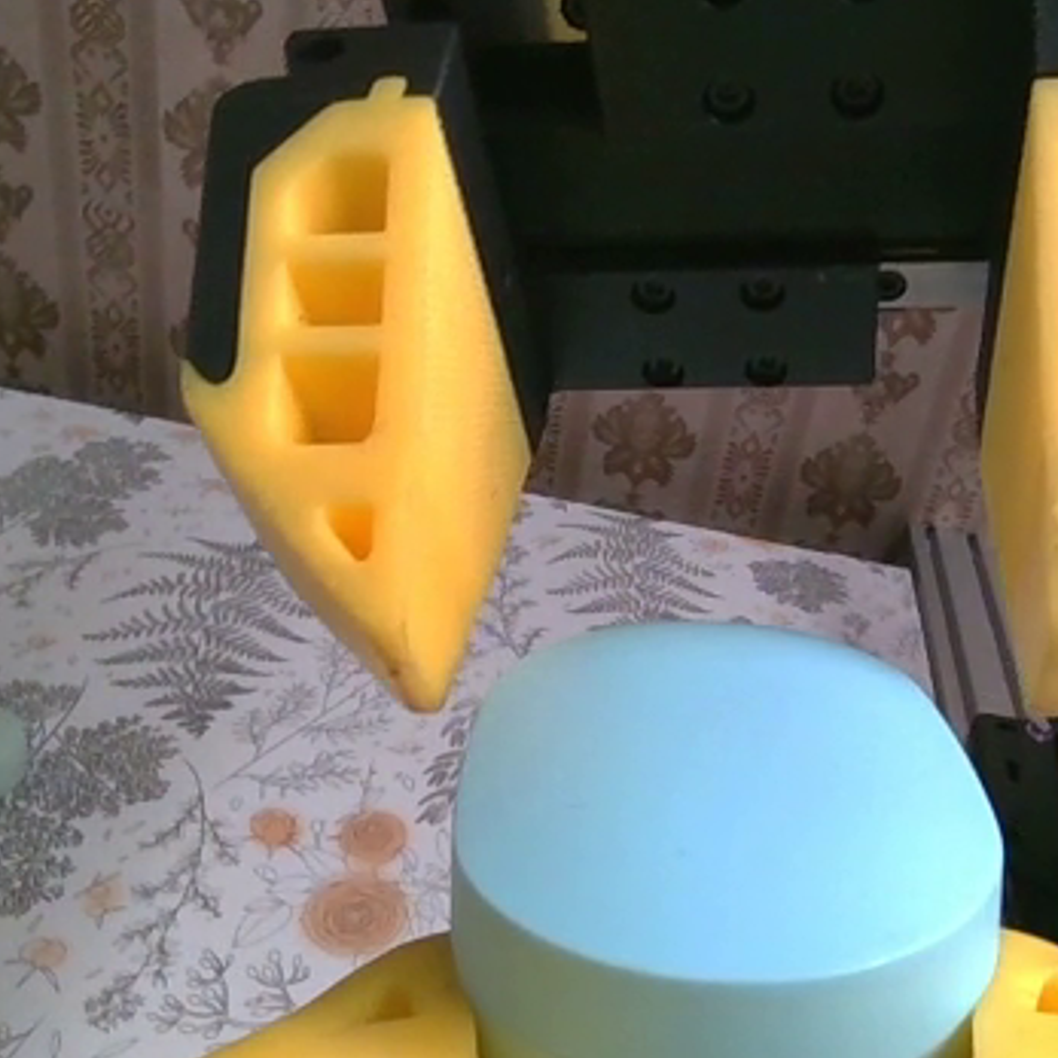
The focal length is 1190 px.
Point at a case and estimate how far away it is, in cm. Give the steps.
Location: (730, 897)
Edge pixels: (452, 929), (998, 929)
Size in pixels = 998 - 452 = 546 px
Physical size ~ 3.5 cm
Distance = focal length * physical size / size in pixels = 1190 * 3.5 / 546 = 7.6 cm
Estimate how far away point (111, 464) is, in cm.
67.7
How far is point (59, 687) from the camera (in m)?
0.520
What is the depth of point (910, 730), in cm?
8.9
